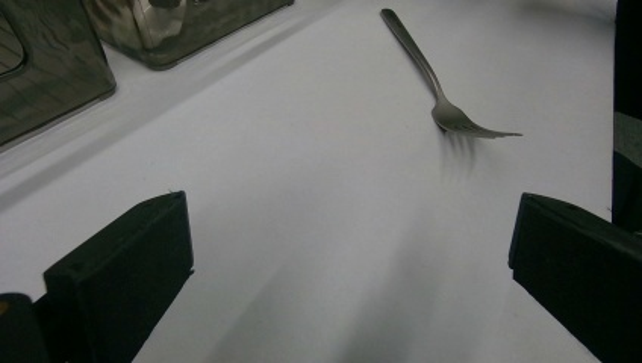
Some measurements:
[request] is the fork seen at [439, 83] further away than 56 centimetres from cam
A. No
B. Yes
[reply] A. No
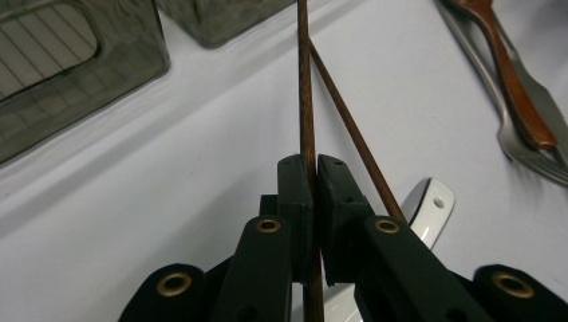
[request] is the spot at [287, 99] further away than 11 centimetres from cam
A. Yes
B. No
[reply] A. Yes
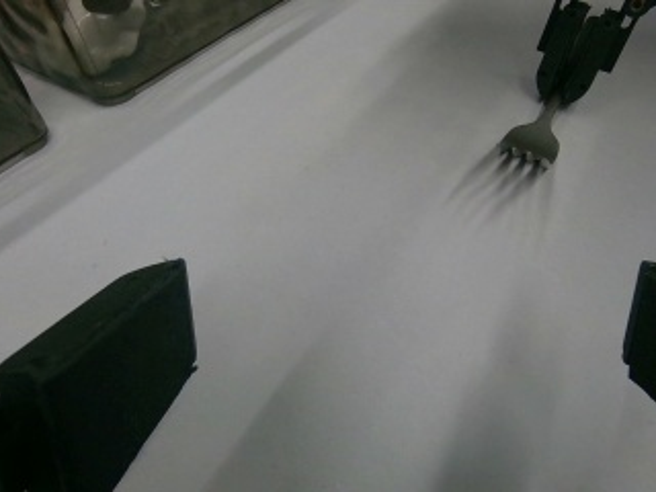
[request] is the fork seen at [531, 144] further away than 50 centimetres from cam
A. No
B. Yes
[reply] A. No
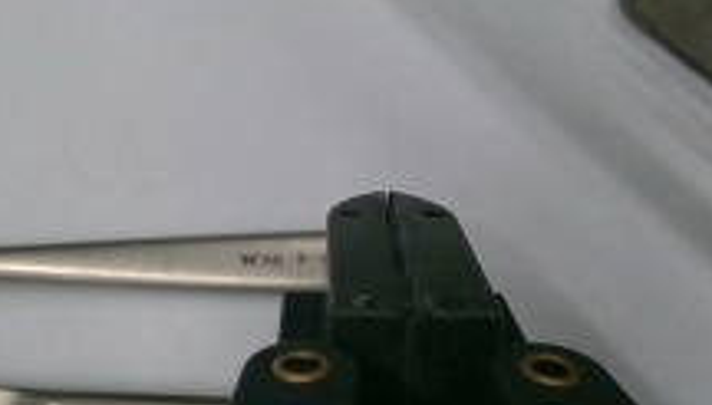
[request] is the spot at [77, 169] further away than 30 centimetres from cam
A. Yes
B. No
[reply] B. No
